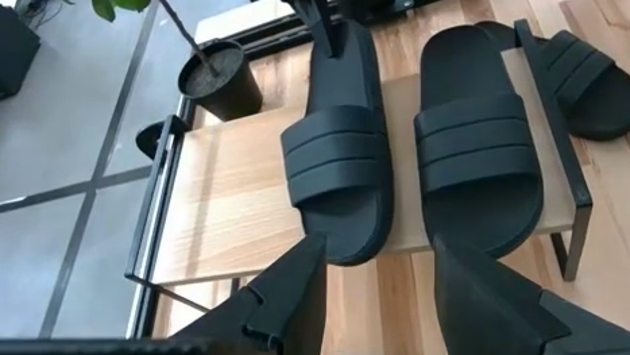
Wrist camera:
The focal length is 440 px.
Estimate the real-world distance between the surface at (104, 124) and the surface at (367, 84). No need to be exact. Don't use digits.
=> two thousand five hundred seven millimetres
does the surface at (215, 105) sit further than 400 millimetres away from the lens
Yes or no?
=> yes
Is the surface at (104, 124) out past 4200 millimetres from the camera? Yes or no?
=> no
